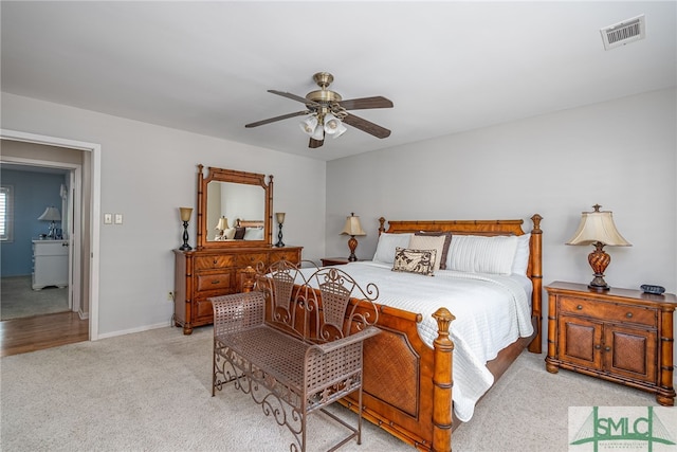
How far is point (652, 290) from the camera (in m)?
2.494
